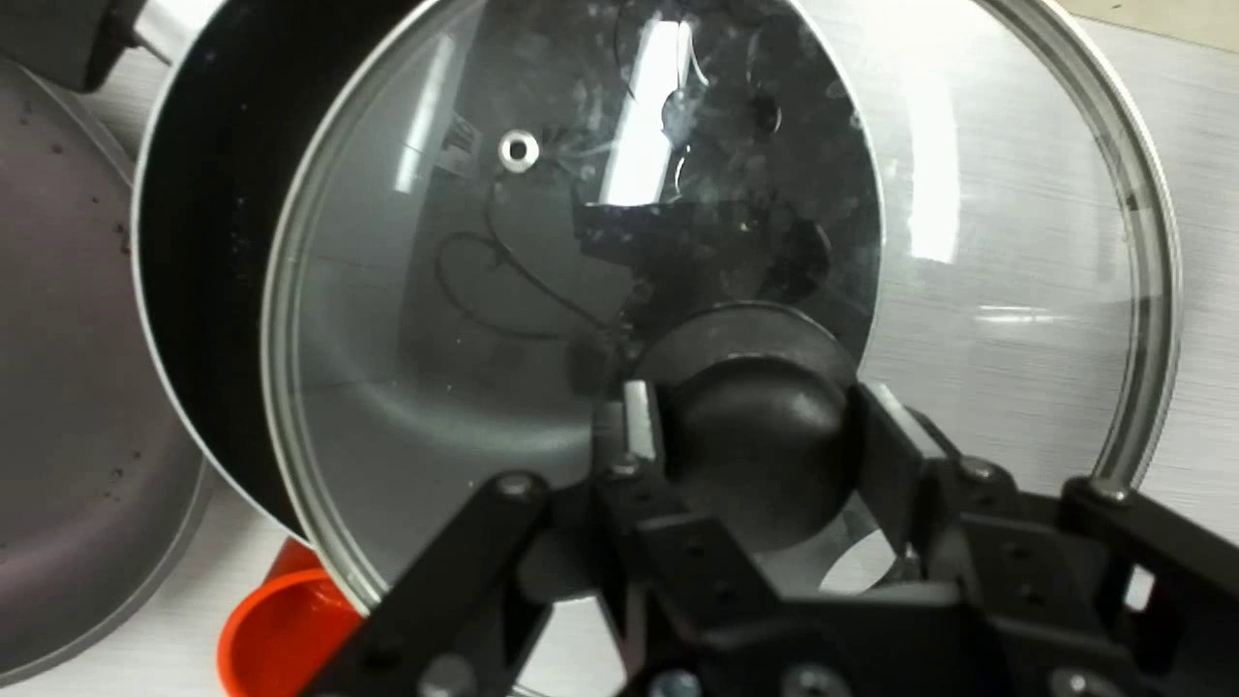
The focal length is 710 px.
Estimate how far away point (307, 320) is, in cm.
20.3
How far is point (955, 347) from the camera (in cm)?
38.6
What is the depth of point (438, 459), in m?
0.217
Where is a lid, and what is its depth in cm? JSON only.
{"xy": [595, 167], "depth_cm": 19.4}
